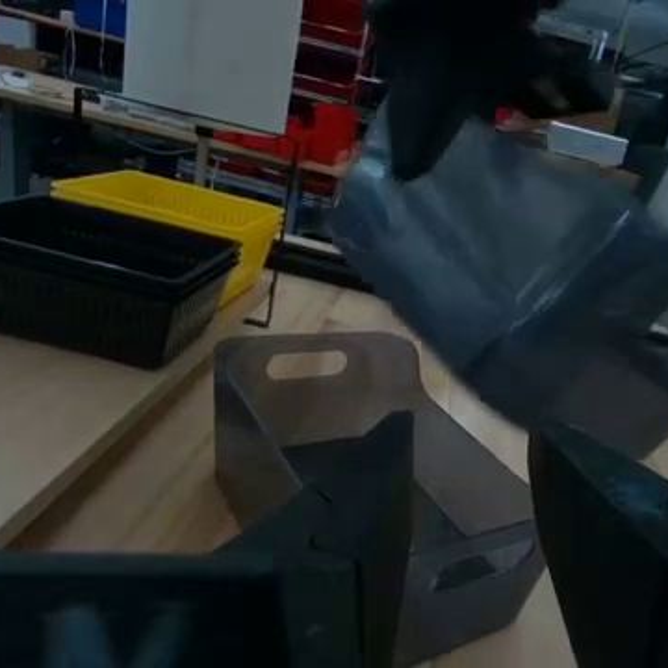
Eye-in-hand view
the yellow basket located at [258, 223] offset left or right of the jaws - 15 cm left
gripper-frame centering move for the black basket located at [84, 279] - 21 cm left, then 3 cm down
